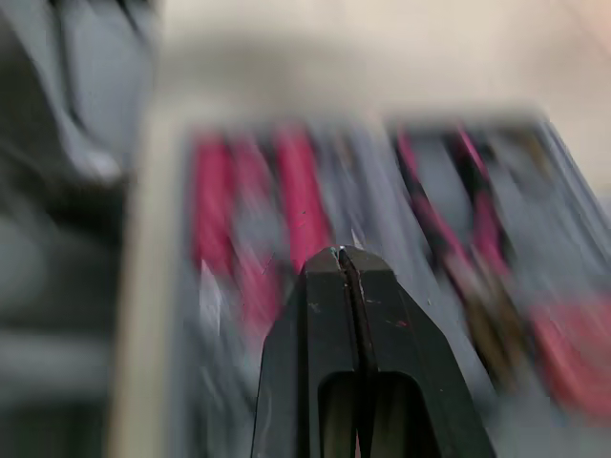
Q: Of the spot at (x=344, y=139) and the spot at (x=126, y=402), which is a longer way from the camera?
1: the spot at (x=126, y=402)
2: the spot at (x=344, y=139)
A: 2
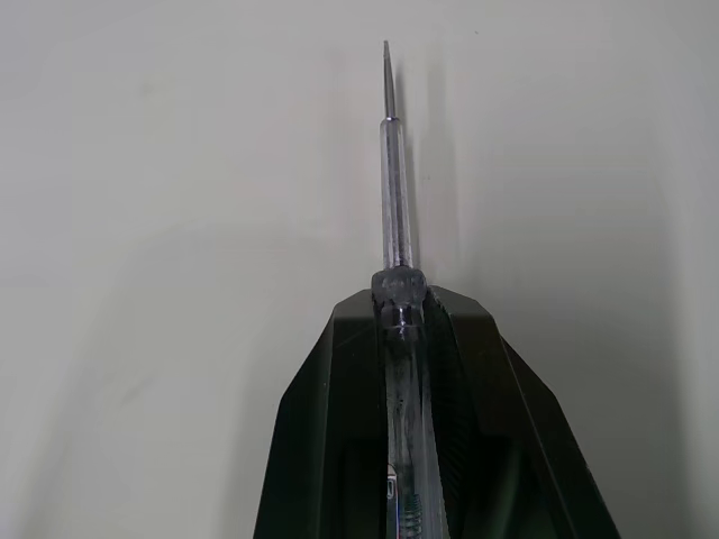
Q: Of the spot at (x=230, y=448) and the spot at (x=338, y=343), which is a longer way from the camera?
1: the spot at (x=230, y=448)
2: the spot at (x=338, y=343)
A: 1
